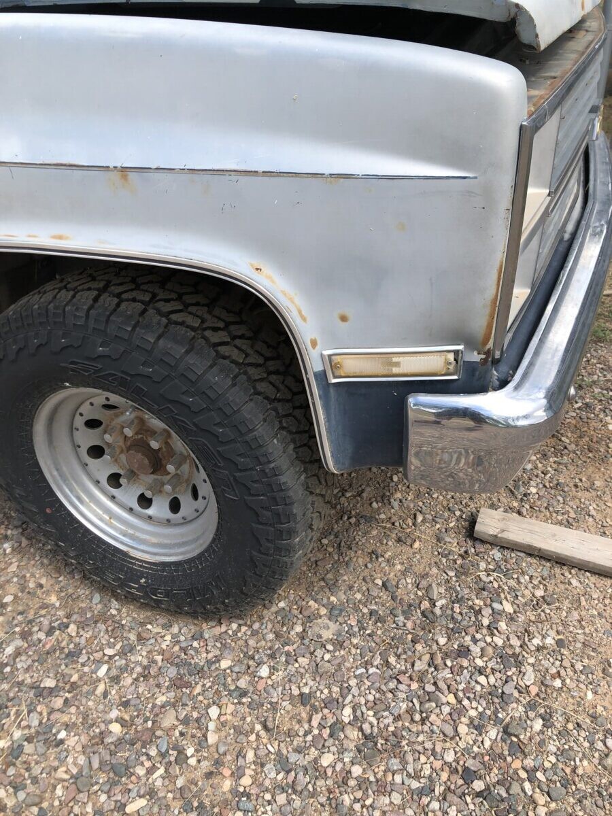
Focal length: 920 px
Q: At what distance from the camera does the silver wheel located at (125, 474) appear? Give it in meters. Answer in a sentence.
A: The z-distance from the camera to the silver wheel located at (125, 474) is 2.016 m.
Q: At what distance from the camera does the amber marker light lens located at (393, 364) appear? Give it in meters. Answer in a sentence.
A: The z-distance from the camera to the amber marker light lens located at (393, 364) is 1.537 m.
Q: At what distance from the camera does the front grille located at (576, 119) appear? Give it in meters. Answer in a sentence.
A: The z-distance from the camera to the front grille located at (576, 119) is 1.909 m.
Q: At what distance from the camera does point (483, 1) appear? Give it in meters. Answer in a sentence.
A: The z-distance from the camera to point (483, 1) is 1.399 m.
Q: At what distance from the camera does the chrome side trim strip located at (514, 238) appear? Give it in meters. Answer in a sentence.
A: The z-distance from the camera to the chrome side trim strip located at (514, 238) is 1.423 m.
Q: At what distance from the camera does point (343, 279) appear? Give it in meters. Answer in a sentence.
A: The z-distance from the camera to point (343, 279) is 1.485 m.
